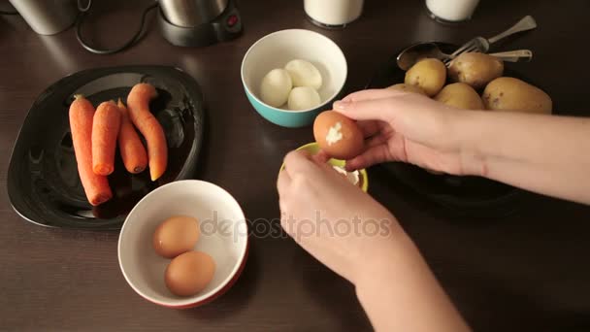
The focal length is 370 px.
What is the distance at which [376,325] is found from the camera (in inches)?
18.5

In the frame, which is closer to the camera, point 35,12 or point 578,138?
point 578,138

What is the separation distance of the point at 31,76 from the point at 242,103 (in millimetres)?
530

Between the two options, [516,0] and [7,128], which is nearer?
[7,128]

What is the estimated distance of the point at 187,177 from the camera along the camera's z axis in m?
0.71

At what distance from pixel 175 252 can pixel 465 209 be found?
51cm

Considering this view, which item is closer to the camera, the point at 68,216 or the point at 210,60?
the point at 68,216

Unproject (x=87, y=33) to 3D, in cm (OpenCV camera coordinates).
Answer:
(-54, -35, 98)

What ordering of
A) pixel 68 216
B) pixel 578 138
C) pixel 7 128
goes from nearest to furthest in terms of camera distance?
1. pixel 578 138
2. pixel 68 216
3. pixel 7 128

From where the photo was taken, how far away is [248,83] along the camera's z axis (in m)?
0.79

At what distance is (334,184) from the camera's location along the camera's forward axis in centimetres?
52

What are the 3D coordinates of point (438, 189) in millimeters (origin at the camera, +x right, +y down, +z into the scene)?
(260, 43, 675)

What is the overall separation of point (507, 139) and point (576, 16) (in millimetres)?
698

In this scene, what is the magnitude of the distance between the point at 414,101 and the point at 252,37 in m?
0.53

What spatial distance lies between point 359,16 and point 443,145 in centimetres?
53

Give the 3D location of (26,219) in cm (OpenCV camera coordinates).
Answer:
(-51, 10, 71)

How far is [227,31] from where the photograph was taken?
3.00ft

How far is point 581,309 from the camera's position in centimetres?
61

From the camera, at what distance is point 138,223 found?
63cm

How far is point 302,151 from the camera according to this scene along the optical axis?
1.95 feet

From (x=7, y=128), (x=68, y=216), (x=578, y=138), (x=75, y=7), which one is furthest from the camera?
(x=75, y=7)

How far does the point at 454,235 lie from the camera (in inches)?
26.6

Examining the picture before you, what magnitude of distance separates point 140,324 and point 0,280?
0.28 meters
